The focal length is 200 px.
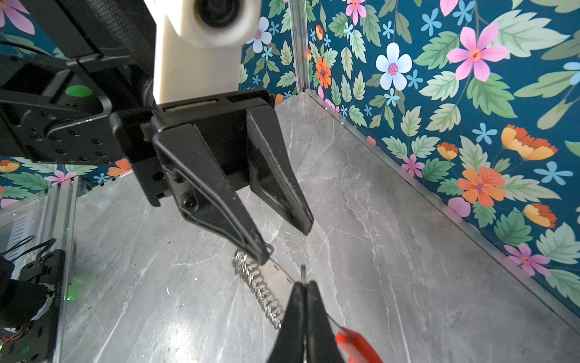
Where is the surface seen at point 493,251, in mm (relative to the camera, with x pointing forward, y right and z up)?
(387, 360, -137)

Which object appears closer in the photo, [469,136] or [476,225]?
[469,136]

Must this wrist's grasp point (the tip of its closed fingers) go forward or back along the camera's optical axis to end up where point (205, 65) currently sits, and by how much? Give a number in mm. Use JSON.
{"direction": "forward", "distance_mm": 20}

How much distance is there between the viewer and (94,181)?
1.930 feet

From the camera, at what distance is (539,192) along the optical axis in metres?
0.305

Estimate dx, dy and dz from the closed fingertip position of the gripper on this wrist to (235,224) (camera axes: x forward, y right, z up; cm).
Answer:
(0.9, -3.4, 2.7)

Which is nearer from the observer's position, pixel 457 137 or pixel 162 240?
pixel 457 137

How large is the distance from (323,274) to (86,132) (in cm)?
36.1

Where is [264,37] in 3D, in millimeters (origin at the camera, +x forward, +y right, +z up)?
(612, -119, 387)

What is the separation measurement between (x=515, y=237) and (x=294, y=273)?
0.397 m

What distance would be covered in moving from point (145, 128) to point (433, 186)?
522 millimetres

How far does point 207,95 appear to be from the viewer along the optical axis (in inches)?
5.12

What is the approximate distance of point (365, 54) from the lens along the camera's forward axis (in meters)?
0.472

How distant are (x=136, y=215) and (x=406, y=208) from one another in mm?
613

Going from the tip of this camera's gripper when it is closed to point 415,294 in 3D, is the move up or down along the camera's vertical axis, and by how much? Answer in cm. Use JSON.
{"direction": "down", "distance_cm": 14.0}

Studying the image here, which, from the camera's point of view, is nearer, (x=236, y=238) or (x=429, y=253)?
(x=236, y=238)

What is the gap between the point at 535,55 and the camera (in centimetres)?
25.1

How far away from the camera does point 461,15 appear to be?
29.8cm

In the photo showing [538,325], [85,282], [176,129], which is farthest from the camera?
[85,282]

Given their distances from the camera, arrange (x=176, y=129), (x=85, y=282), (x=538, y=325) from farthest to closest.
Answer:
(x=85, y=282), (x=538, y=325), (x=176, y=129)

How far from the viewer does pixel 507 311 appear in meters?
0.323

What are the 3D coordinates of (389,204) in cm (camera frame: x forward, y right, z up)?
(44.6, 18.7, -6.0)

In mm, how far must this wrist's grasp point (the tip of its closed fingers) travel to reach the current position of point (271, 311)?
306

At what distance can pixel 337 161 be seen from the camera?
1.732 ft

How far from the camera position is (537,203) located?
31.3 cm

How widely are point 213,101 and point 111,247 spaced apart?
0.508m

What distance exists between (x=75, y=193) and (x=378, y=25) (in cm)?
81.7
